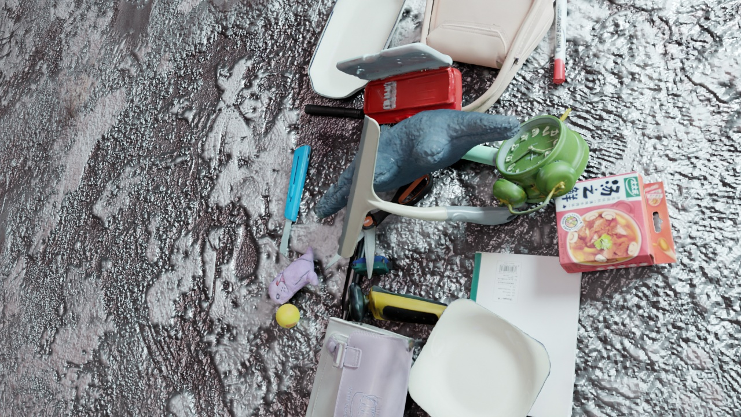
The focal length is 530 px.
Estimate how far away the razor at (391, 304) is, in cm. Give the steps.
Edges: (348, 295), (446, 308)
Actual size across the view ≈ 14.7 cm
Size in the image = sqrt((446 - 348)^2 + (308 - 295)^2) = 99 px
Depth = focal length * actual size / size in the image = 530 * 14.7 / 99 = 78.7 cm
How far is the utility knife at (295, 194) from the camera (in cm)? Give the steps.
Edges: (304, 145), (285, 256)
Actual size across the view ≈ 20.8 cm
Size in the image = sqrt((304 - 285)^2 + (256 - 145)^2) = 113 px
Depth = focal length * actual size / size in the image = 530 * 20.8 / 113 = 97.6 cm
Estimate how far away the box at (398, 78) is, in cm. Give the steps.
Edges: (336, 65), (460, 107)
Actual size across the view ≈ 20.6 cm
Size in the image = sqrt((460 - 336)^2 + (107 - 65)^2) = 131 px
Depth = focal length * actual size / size in the image = 530 * 20.6 / 131 = 83.3 cm
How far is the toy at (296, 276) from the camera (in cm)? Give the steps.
Edges: (269, 297), (313, 259)
Actual size across the view ≈ 10.0 cm
Size in the image = sqrt((313 - 269)^2 + (297 - 259)^2) = 58 px
Depth = focal length * actual size / size in the image = 530 * 10.0 / 58 = 91.4 cm
